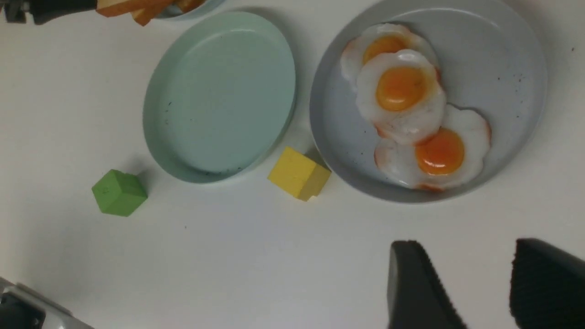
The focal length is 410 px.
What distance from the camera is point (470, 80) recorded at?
0.335 meters

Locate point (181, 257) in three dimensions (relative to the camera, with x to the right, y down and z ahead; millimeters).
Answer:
(-121, 87, 422)

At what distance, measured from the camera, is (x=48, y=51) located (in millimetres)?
598

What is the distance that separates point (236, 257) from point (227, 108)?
0.506ft

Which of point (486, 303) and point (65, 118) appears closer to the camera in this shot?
point (486, 303)

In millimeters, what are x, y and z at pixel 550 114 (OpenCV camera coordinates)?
(184, -43, 308)

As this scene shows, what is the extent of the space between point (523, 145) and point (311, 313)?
8.34 inches

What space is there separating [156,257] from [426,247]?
275 millimetres

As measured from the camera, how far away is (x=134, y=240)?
454 millimetres

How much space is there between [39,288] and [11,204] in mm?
136

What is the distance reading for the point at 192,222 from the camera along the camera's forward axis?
0.426 metres

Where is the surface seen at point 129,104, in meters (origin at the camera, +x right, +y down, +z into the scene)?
(-0.207, -0.082, 0.502)

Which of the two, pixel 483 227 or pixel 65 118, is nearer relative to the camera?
pixel 483 227

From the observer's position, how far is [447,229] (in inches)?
12.65

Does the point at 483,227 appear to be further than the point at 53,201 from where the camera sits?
No

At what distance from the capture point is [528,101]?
31.4 centimetres

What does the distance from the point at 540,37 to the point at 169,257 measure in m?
0.389

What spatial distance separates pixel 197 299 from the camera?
0.404 metres

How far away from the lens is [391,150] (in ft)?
1.127

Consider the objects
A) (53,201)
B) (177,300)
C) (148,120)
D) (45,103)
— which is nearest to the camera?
(177,300)

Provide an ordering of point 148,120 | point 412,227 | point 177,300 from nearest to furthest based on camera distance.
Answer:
point 412,227
point 177,300
point 148,120

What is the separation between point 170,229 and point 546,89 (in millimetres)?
362

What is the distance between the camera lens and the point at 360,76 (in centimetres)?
35.8
